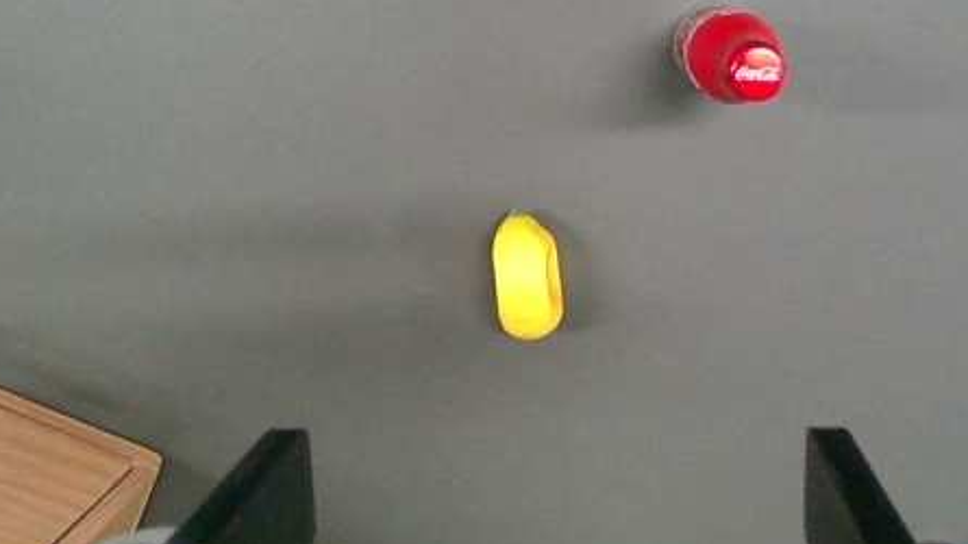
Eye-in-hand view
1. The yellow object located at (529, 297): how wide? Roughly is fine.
Approximately 41mm
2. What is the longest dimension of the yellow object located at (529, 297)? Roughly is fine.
Approximately 83mm
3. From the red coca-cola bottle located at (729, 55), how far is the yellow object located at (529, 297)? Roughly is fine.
Approximately 210mm
